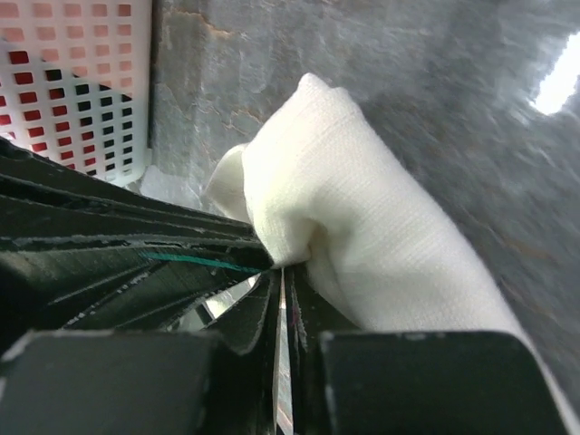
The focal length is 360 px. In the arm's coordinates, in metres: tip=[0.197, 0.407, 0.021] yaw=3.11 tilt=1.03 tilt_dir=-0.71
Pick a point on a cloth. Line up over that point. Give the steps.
Cloth: pixel (329, 201)
Going straight down, the gripper lands at: (283, 267)
Offset right in the picture ≈ 0.044 m
Offset up in the picture ≈ 0.039 m
Picture right, in the arm's axes = (cos(yaw), sin(yaw)) = (cos(3.11), sin(3.11)) = (-1.000, 0.032)
Picture up, in the arm's axes = (-sin(yaw), cos(yaw)) = (-0.032, -1.000)
Move = offset right * picture right + offset up * picture up = 0.044 * (-1.000, 0.032) + 0.039 * (-0.032, -1.000) = (-0.045, -0.038) m
Goal = tip + move = (0.197, 0.407) + (-0.045, -0.038) = (0.152, 0.369) m
Distance to move = sqrt((-0.045)^2 + (-0.038)^2) = 0.059 m
Lined up already (within 0.02 m)? 0.059 >= 0.02, so no
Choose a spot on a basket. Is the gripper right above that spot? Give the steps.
Basket: pixel (75, 54)
Going straight down, the gripper lands at: (283, 267)
Offset right in the picture ≈ -0.123 m
Offset up in the picture ≈ 0.092 m
Picture right, in the arm's axes = (cos(yaw), sin(yaw)) = (cos(3.11), sin(3.11)) = (-1.000, 0.032)
Picture up, in the arm's axes = (-sin(yaw), cos(yaw)) = (-0.032, -1.000)
Move = offset right * picture right + offset up * picture up = -0.123 * (-1.000, 0.032) + 0.092 * (-0.032, -1.000) = (0.120, -0.096) m
Goal = tip + move = (0.197, 0.407) + (0.120, -0.096) = (0.317, 0.311) m
Distance to move = sqrt(0.120^2 + (-0.096)^2) = 0.154 m
Lined up (within 0.02 m)? 0.154 >= 0.02, so no
